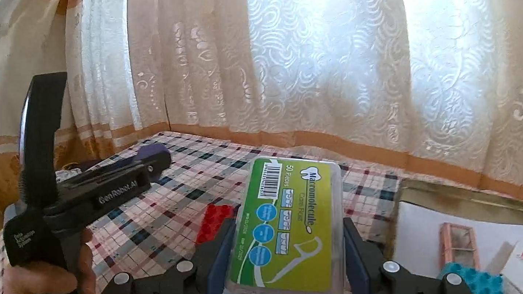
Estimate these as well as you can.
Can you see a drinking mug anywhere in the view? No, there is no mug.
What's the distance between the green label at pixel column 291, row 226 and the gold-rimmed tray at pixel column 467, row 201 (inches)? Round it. About 10 inches.
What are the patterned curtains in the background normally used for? They are normally used to cover a window for privacy and to soften the light.
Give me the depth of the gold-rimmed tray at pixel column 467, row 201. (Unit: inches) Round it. About 8 inches.
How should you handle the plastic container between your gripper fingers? Hold it firmly enough that it doesn't slip, but don't squeeze so hard that the plastic cracks.
